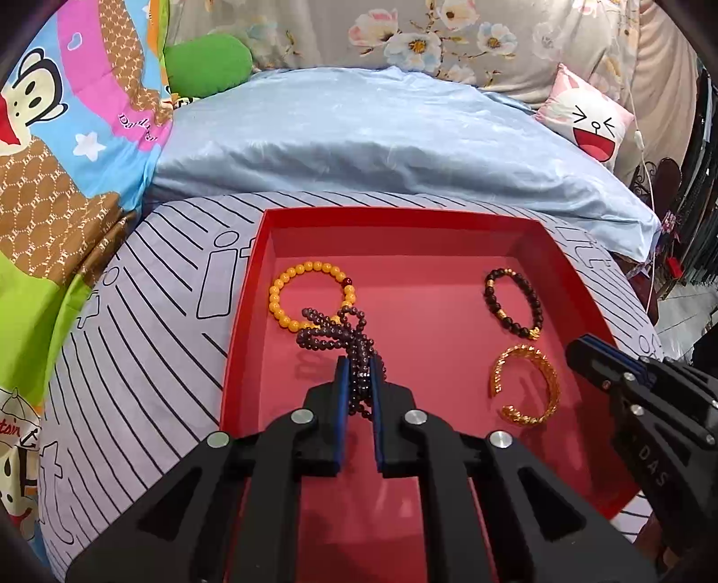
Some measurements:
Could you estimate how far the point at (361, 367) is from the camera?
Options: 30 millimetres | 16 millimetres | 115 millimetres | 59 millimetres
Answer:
115 millimetres
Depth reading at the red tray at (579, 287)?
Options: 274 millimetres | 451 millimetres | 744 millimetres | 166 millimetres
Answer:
166 millimetres
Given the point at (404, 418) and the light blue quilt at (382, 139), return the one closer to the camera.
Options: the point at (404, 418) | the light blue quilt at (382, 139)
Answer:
the point at (404, 418)
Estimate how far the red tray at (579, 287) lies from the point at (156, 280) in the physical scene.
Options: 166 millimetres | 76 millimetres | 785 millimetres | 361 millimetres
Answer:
361 millimetres
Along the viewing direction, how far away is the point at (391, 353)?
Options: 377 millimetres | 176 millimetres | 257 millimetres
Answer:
176 millimetres
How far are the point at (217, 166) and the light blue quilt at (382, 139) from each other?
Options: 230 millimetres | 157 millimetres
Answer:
230 millimetres
